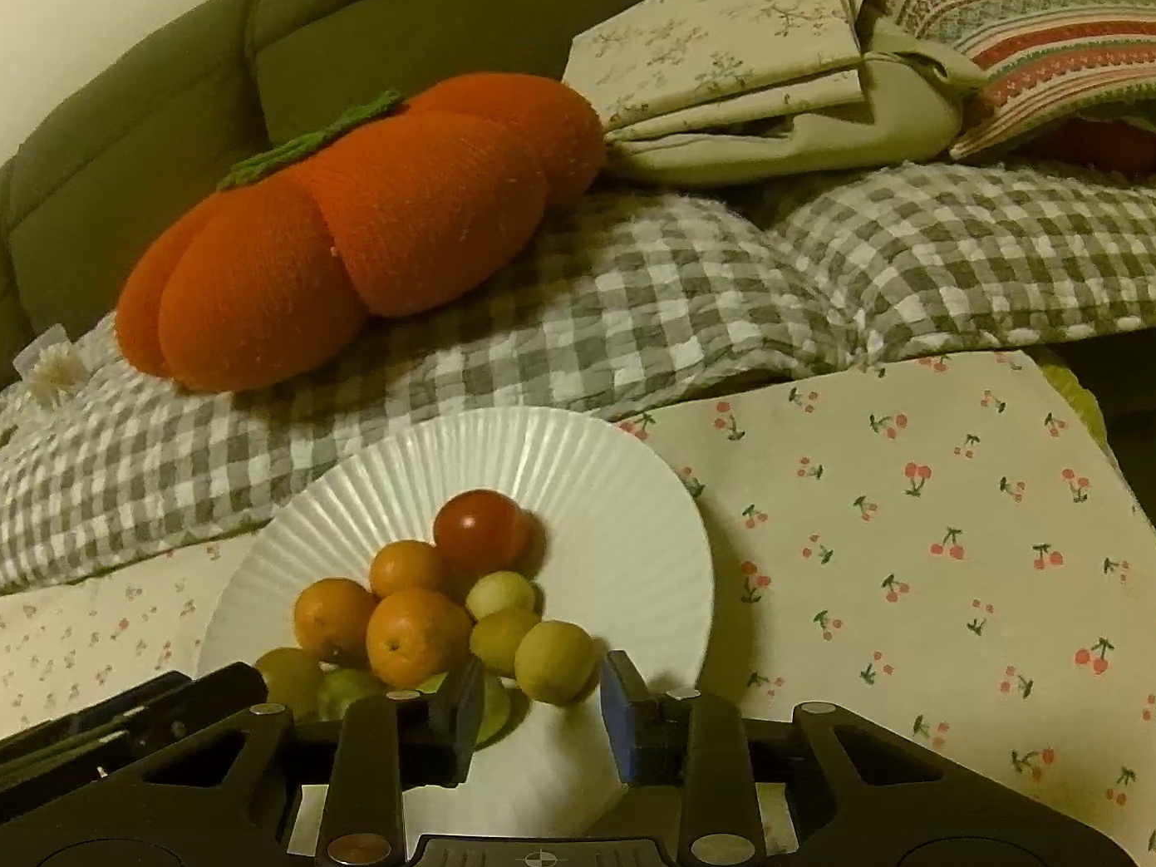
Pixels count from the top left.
1. To bring the pale yellow fruit at (x=558, y=655) to the cherry-print cloth at (x=932, y=554), should the robot move it toward the left or the right side of the image?
Right
2. Looking at this image, is the cherry-print cloth at (x=932, y=554) placed to the right or the left of the white ridged plate at (x=627, y=568)?
Right
3. With respect to the cherry-print cloth at (x=932, y=554), is the red tomato at (x=479, y=531) on the right or the left as seen in the photo?
Left
4. Does the red tomato at (x=479, y=531) measure narrower than 8 cm? Yes or no?
Yes
